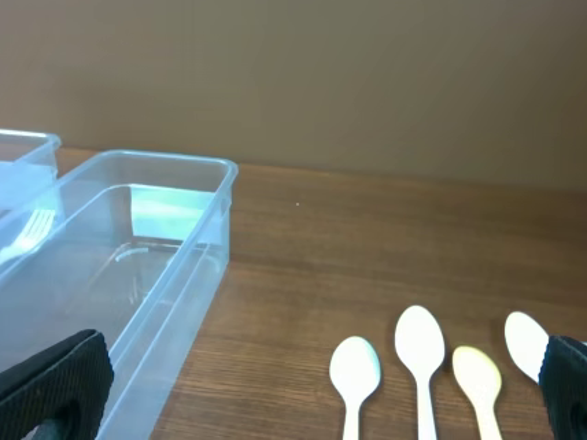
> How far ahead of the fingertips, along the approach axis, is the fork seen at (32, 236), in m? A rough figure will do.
It's 0.22 meters.
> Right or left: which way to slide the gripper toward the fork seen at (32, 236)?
Looks like left.
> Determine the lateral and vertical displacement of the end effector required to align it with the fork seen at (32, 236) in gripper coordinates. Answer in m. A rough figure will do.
It's 0.23 meters to the left and 0.10 meters down in the gripper's frame.
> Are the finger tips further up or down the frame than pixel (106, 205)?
In the frame, the finger tips appear further down.
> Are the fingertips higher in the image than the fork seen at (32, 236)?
No.
